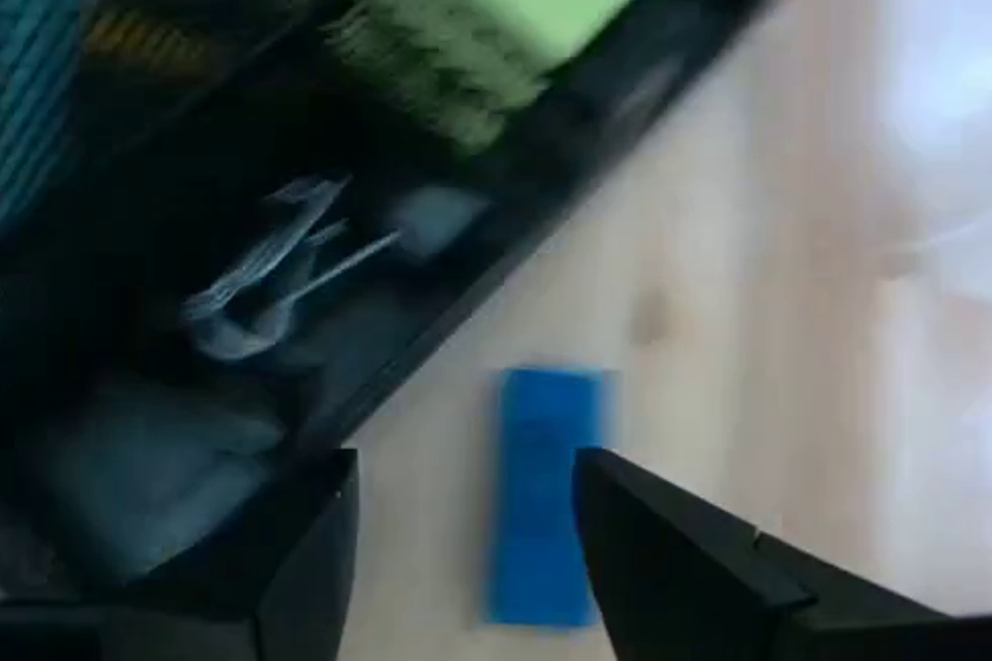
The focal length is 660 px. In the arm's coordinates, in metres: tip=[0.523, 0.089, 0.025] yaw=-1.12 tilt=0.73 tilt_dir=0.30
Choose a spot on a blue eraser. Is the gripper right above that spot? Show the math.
Blue eraser: at (546, 492)
Spot straight below the gripper: (447, 502)
Offset right in the picture ≈ 0.018 m
Offset up in the picture ≈ 0.001 m
Picture right, in the arm's axes = (cos(yaw), sin(yaw)) = (cos(-1.12), sin(-1.12)) = (0.436, -0.900)
Picture up, in the arm's axes = (-sin(yaw), cos(yaw)) = (0.900, 0.436)
Move = offset right * picture right + offset up * picture up = 0.018 * (0.436, -0.900) + 0.001 * (0.900, 0.436) = (0.009, -0.016) m
Target = tip + move = (0.523, 0.089) + (0.009, -0.016) = (0.532, 0.073) m
Length of the move = sqrt(0.009^2 + (-0.016)^2) = 0.018 m
Lined up (within 0.02 m)? 0.018 < 0.02, so yes
